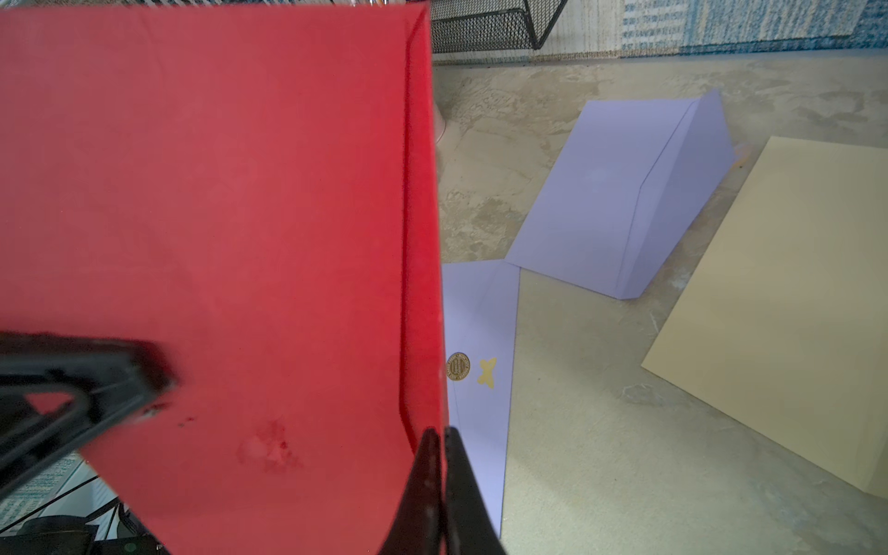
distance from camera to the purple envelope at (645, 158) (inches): 12.3
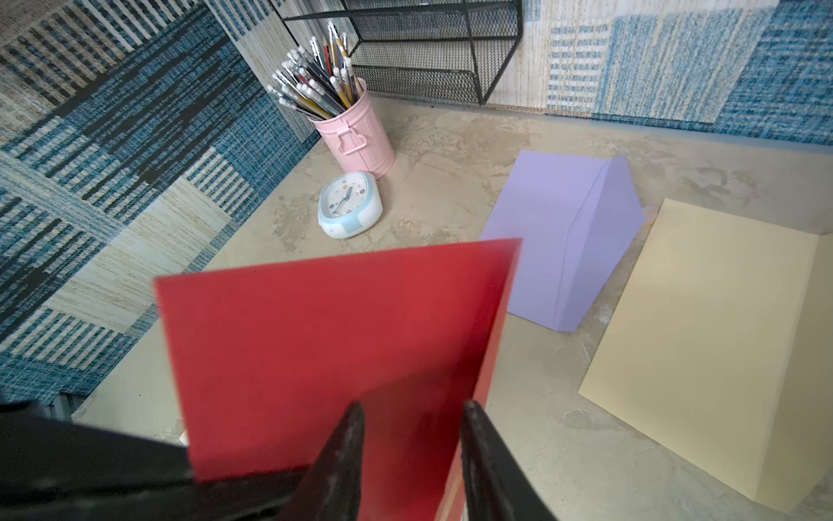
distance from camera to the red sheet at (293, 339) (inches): 3.1
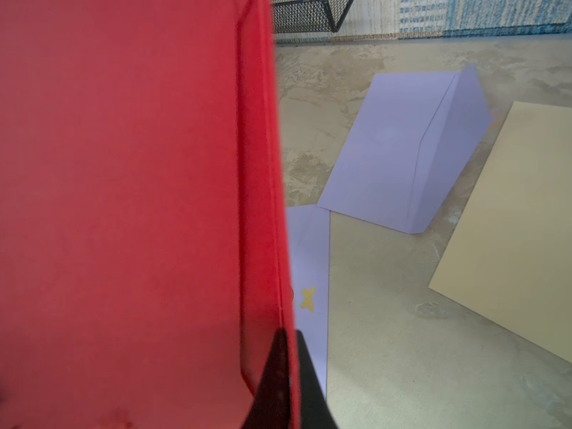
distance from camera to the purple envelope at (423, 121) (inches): 12.0
